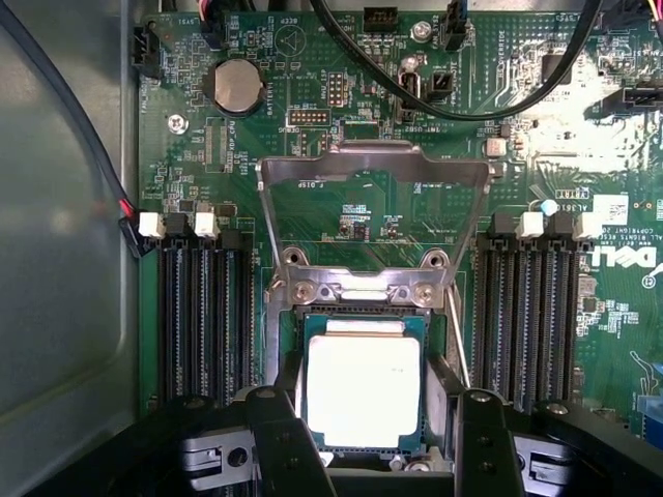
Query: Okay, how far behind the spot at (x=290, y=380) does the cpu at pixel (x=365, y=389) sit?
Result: 0.8 in
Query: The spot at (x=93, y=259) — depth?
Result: 5.5 in
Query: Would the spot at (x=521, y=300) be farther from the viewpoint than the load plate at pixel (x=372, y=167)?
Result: Yes
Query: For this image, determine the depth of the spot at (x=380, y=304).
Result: 6.1 in
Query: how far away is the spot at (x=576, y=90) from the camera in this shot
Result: 6.1 in
